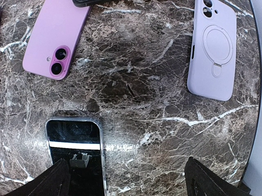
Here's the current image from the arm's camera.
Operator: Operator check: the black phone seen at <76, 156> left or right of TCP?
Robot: Going by the photo, left.
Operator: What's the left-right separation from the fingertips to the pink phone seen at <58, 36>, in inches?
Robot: Roughly 3.3 inches to the left.
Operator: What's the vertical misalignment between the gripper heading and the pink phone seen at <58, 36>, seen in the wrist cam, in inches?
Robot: Estimate: 3.6 inches up.
